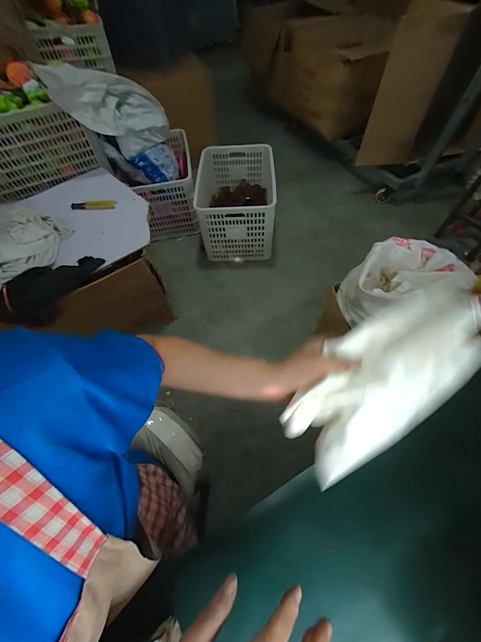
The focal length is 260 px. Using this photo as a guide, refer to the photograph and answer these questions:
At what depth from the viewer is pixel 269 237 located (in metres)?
1.473

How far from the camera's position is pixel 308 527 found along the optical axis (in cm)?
37.6

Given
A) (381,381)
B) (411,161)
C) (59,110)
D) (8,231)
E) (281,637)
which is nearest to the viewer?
(281,637)

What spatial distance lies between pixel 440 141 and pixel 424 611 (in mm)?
2091

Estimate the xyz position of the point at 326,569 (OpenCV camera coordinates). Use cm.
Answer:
(11.8, 34.3, 35.2)

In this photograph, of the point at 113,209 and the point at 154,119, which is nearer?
the point at 113,209

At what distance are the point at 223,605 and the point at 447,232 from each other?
6.888 ft

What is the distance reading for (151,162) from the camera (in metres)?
1.398

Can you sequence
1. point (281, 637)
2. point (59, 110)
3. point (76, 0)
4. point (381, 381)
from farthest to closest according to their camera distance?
point (76, 0), point (59, 110), point (381, 381), point (281, 637)

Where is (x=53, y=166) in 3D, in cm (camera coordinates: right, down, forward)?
(-96.0, -79.2, 130.8)

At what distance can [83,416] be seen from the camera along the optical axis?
19.8 cm

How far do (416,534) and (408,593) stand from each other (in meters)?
0.068

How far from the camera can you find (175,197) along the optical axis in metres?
1.535

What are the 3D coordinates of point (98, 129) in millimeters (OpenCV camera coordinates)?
(-686, -922, 1229)

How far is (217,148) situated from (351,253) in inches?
46.35

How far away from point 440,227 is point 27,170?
2.400 m

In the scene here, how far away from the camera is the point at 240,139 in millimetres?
2357

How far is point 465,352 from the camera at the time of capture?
345mm

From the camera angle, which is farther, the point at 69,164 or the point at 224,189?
the point at 224,189

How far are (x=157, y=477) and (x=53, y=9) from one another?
222.0cm

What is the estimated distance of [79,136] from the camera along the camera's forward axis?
127.3cm

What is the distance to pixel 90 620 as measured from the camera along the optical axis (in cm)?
19.7
